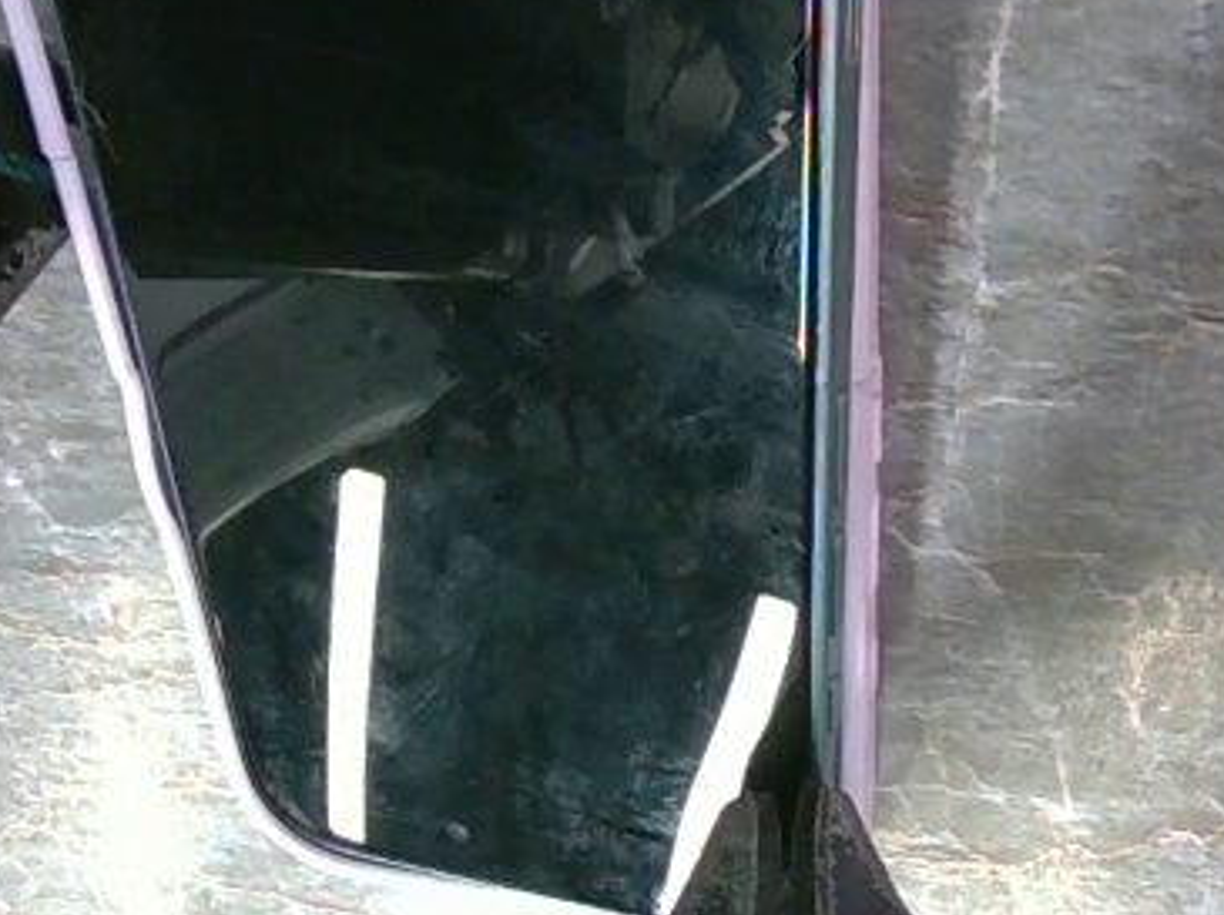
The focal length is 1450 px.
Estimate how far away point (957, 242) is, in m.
0.132
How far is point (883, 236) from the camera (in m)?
0.133
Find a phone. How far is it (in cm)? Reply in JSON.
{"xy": [451, 88], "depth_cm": 12.5}
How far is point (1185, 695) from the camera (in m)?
0.153
